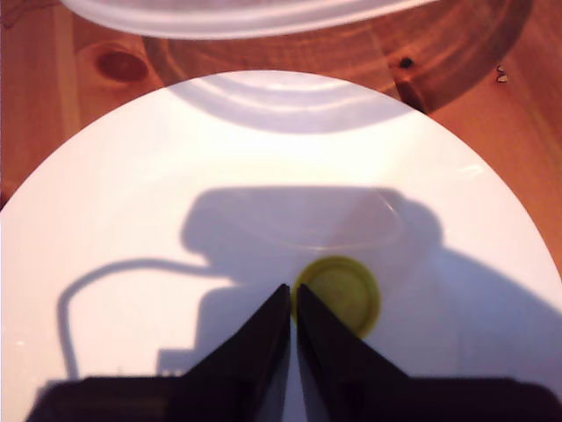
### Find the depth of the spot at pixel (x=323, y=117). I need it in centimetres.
15.9

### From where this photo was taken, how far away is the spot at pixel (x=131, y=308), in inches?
5.8

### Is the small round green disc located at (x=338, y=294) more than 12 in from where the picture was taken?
No

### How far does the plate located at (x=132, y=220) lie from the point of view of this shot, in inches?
6.1

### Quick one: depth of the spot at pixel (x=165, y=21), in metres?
0.079

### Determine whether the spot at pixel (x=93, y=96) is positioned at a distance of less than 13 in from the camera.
Yes

